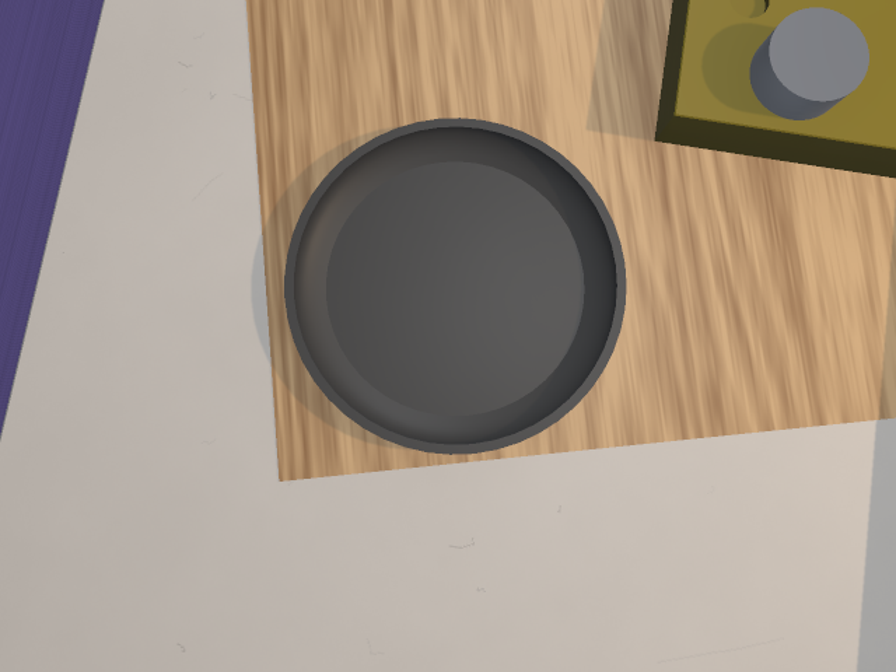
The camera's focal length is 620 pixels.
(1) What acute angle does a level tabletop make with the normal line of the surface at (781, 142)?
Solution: 0°
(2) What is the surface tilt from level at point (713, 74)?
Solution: 0°
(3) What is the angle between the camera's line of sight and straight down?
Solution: 7°
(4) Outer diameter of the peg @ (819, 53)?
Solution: 3.6 centimeters
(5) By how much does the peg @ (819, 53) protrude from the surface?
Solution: 1.5 centimeters
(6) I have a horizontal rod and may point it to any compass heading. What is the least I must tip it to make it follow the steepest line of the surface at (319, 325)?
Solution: 28°
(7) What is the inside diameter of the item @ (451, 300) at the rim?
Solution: 12.7 centimeters
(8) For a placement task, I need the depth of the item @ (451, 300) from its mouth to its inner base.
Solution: 1.0 centimeters
